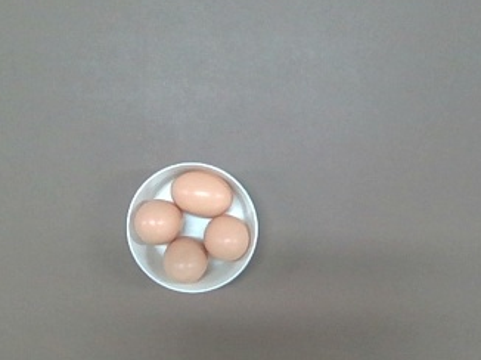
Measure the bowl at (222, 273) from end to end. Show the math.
True size ≈ 12.0 cm
Edges: (127, 227), (257, 227)
Apparent size = 257 − 127 = 130 px
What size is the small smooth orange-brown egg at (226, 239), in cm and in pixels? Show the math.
True size ≈ 4.3 cm
Edges: (226, 214), (226, 260)
Apparent size = 260 − 214 = 46 px
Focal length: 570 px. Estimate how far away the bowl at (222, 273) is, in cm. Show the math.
Distance = focal length × true size ÷ apparent size = 570 × 12.0 ÷ 130 = 52.6 cm
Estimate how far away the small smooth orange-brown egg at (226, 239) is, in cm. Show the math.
Distance = focal length × true size ÷ apparent size = 570 × 4.3 ÷ 46 = 53.3 cm
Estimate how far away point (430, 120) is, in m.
0.547
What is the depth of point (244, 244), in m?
0.517
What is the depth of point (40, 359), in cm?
58.5
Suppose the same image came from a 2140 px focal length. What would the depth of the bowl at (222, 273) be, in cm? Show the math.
Distance = focal length × true size ÷ apparent size = 2140 × 12.0 ÷ 130 = 197.5 cm
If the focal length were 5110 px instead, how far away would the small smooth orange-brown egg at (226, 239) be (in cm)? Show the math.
Distance = focal length × true size ÷ apparent size = 5110 × 4.3 ÷ 46 = 477.7 cm
